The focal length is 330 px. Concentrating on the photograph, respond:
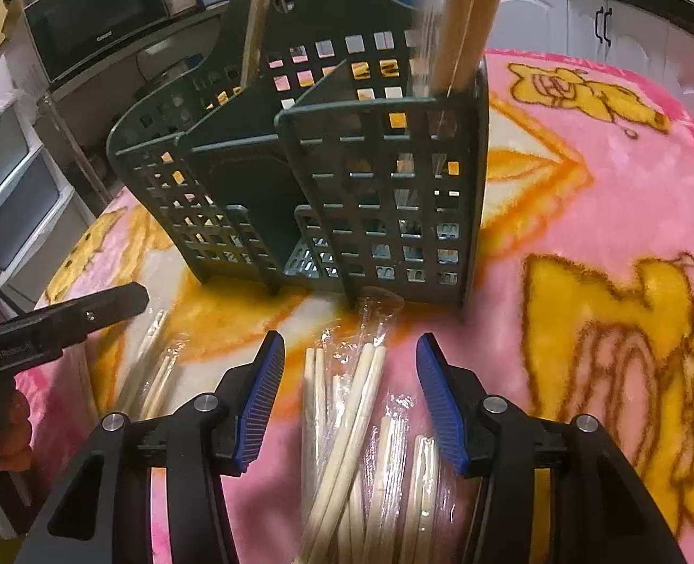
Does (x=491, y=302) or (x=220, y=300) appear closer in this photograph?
(x=491, y=302)

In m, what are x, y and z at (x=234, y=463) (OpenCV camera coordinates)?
(-0.027, 0.044, 0.066)

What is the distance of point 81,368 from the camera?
182 mm

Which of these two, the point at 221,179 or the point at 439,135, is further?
the point at 221,179

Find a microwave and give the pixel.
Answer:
(93, 22)

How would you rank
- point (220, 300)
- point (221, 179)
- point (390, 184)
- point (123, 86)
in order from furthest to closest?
point (123, 86), point (220, 300), point (221, 179), point (390, 184)

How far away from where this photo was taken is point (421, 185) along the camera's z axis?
0.100 m

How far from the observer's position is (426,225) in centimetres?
11.4

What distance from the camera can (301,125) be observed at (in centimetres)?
9.3

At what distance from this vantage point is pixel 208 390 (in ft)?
0.522

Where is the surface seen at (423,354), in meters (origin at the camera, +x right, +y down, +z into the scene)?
(0.028, 0.027, 0.116)

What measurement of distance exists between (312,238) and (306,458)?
0.098 m

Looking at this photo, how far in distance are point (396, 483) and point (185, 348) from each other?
141mm

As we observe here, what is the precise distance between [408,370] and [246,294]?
0.353 feet

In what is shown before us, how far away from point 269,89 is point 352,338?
13.8 centimetres

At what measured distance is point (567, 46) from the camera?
2.724 ft

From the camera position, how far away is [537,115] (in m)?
0.246

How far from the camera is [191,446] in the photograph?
0.064 m

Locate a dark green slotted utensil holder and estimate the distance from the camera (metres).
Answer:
(353,187), 0.111 metres
